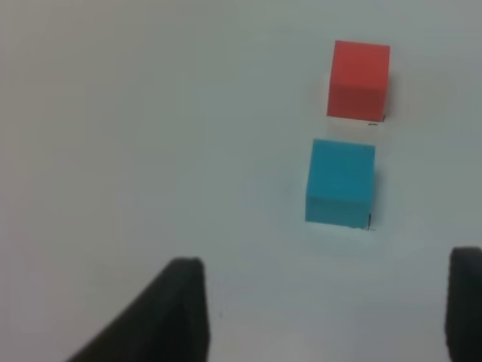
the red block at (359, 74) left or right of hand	right
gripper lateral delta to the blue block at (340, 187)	0.03 m to the right
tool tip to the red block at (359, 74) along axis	0.30 m
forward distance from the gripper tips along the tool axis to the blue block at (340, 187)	0.23 m
